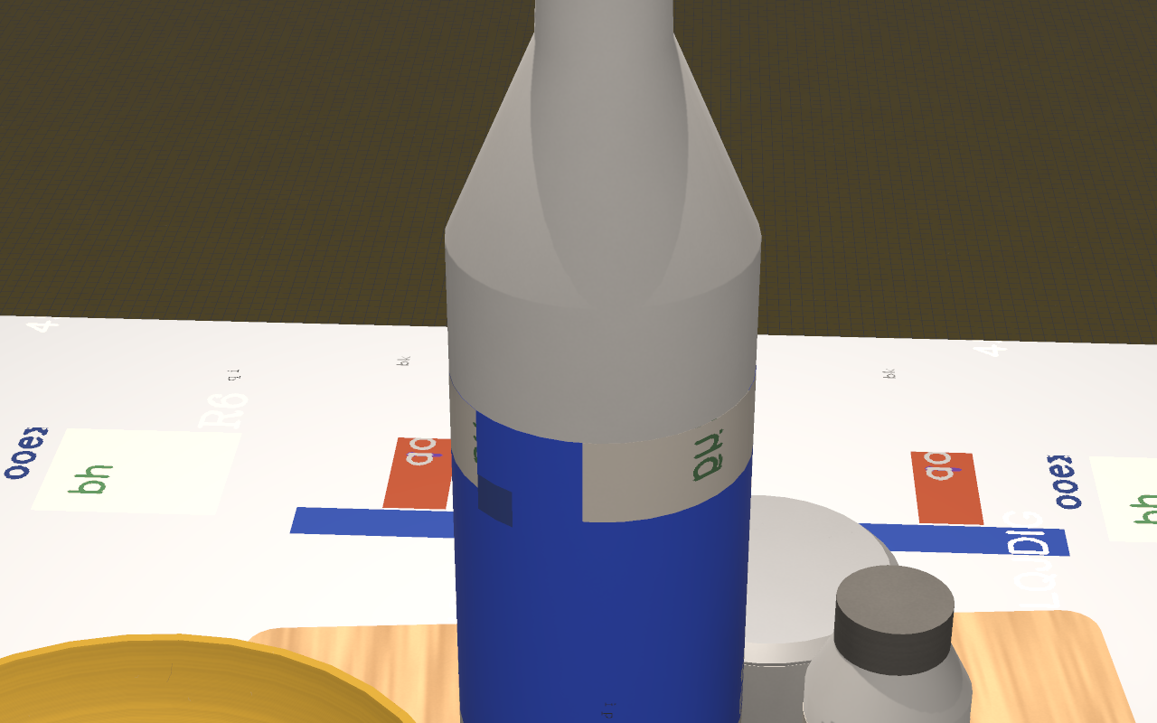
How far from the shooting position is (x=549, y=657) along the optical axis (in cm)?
59.4

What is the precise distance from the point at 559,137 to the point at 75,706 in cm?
24.1

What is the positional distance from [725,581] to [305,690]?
0.14 metres

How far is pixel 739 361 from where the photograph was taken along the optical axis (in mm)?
570

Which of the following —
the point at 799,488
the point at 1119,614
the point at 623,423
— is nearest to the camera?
the point at 623,423

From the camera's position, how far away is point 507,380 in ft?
1.84

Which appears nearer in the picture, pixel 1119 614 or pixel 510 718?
pixel 510 718

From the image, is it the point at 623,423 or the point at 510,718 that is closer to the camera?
the point at 623,423

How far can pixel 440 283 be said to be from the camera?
105.82 inches

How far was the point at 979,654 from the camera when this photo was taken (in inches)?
28.96

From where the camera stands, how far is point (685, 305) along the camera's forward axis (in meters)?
0.55

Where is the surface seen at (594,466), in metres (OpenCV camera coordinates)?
(0.004, 0.025, 0.563)

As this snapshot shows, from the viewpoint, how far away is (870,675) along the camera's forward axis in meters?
0.61

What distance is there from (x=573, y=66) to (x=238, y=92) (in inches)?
104.78

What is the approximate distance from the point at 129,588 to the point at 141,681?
0.10 metres

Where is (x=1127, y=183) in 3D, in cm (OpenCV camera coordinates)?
(66.7, -21.6, 290.6)

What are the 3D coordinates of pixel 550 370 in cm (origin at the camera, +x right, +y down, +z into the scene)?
(-0.7, 0.2, 55.2)

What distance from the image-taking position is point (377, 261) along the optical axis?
107.60 inches

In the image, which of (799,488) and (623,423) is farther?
(799,488)

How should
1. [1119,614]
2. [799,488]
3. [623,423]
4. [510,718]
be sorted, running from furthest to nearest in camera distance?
[799,488] → [1119,614] → [510,718] → [623,423]

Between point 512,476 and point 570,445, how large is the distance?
0.066 feet

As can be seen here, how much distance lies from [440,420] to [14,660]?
0.23m

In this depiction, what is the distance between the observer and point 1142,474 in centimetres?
82.5
